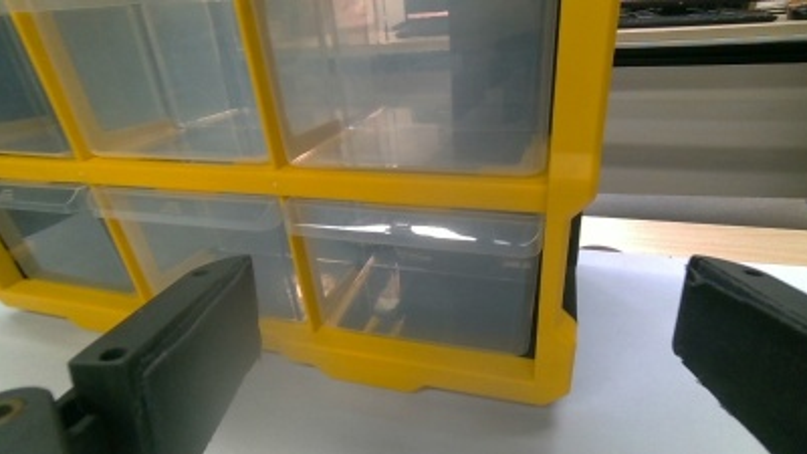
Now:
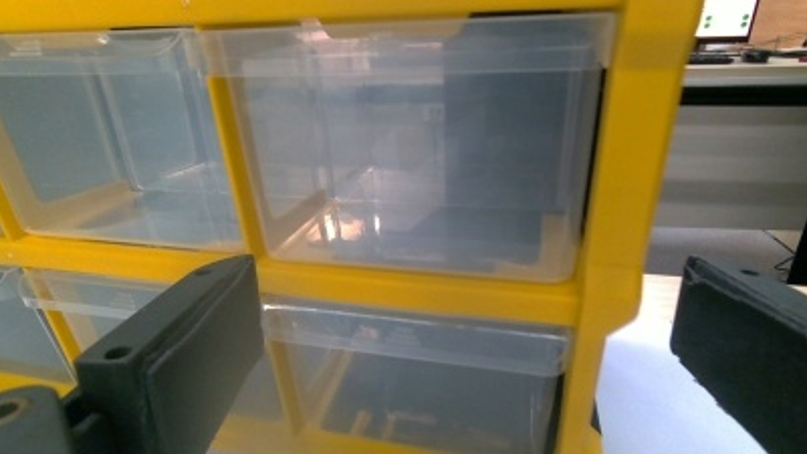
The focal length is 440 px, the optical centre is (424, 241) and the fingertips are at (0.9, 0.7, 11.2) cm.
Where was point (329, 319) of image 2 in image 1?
[342, 214]
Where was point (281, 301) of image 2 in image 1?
[300, 201]
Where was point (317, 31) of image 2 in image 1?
out of view
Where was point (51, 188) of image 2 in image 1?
[111, 119]
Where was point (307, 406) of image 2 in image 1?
[326, 307]
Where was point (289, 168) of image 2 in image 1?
[308, 96]
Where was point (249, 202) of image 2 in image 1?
[272, 118]
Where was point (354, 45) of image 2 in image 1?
out of view
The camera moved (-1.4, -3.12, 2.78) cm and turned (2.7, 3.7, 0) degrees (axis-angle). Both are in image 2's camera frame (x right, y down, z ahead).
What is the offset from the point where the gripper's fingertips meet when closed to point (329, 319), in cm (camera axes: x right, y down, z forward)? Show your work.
Same point in image 1: (342, 214)
Lens distortion: small
With the camera's turn undone = (342, 214) rotated by (-2.7, -3.7, 0) degrees = (312, 235)
Parallax in y = 235 − 319 = -84 px
Pixels from centre = 235 − 241 = -6 px
Depth = (focal length × move down − pixels from centre × move ahead) ÷ parallax = (440 × (-3.12) − (-6) × 2.78) ÷ (-84) = (-1372.8 − (-16.68)) ÷ (-84) = -1356.12 ÷ (-84) = 16.1 cm
Right of the camera = (x − centre x) × depth ÷ focal length = (329 − 424) × 16.1 ÷ 440 = -3.5 cm
Down from the camera = (y − centre y) × depth ÷ focal length = (319 − 241) × 16.1 ÷ 440 = 2.9 cm
From the fingertips = (right, down, depth) − fingertips = (-3.5, 2.9, 16.1) − (0.9, 0.7, 11.2) = (-4.4, 2.2, 4.9) cm
Would the fingertips close on that exact spot? no
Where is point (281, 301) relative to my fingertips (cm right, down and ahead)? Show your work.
Same point in image 1: (300, 201)
Lens distortion: small
With the camera's turn undone = (300, 201) rotated by (-2.7, -3.7, 0) degrees = (269, 221)
Parallax in y = 221 − 301 = -80 px
Pixels from centre = 221 − 241 = -20 px
Depth = (focal length × move down − pixels from centre × move ahead) ÷ parallax = (440 × (-3.12) − (-20) × 2.78) ÷ (-80) = (-1372.8 − (-55.6)) ÷ (-80) = -1317.2 ÷ (-80) = 16.5 cm
Right of the camera = (x − centre x) × depth ÷ focal length = (281 − 424) × 16.5 ÷ 440 = -5.4 cm
Down from the camera = (y − centre y) × depth ÷ focal length = (301 − 241) × 16.5 ÷ 440 = 2.2 cm
From the fingertips = (right, down, depth) − fingertips = (-5.4, 2.2, 16.5) − (0.9, 0.7, 11.2) = (-6.3, 1.5, 5.3) cm
Would the fingertips close on that exact spot? no
